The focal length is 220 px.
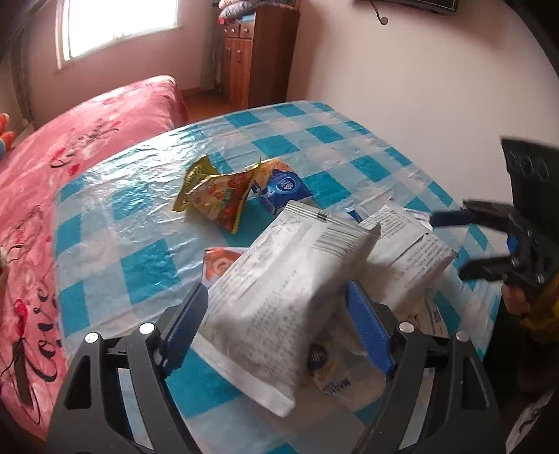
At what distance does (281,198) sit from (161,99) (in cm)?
83.2

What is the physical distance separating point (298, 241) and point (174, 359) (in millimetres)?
102

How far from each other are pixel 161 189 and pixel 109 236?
89 millimetres

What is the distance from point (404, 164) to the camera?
33.1cm

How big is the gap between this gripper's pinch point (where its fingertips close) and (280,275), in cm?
0.7

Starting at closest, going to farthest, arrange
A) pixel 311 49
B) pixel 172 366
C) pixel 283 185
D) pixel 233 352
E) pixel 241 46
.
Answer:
pixel 172 366 → pixel 233 352 → pixel 283 185 → pixel 311 49 → pixel 241 46

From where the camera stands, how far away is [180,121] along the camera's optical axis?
32.35 inches

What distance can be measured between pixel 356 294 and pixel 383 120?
982 mm

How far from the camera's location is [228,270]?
15.0 cm

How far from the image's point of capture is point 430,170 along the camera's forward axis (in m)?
0.683

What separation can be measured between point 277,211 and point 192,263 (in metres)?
0.101

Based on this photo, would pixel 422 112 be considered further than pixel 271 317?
Yes

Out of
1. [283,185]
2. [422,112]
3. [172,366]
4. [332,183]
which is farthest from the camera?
[422,112]

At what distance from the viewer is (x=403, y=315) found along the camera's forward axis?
0.402 feet

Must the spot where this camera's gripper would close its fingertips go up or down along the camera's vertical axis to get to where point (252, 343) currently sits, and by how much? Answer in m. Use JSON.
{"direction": "down", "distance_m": 0.031}

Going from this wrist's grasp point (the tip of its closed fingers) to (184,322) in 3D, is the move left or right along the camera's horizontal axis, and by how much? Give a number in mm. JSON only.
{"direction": "left", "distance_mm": 39}

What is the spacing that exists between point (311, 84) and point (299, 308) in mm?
1403

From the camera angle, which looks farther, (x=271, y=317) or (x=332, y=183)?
(x=332, y=183)

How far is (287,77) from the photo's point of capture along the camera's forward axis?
1.283 m

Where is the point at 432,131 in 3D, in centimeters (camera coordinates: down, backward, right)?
(-37.7, -61.0, 60.6)

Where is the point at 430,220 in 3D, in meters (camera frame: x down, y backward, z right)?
(-0.008, -0.175, 0.154)

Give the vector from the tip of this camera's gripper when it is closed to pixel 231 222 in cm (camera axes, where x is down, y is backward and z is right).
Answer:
(-4.1, -7.2, -4.3)

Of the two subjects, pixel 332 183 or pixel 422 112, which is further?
pixel 422 112

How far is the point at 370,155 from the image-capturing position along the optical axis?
326mm

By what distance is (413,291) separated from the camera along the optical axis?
12.3 cm

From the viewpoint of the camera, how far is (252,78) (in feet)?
3.925

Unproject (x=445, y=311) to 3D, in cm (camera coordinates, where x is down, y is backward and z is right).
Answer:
(9.4, -17.3, 19.1)
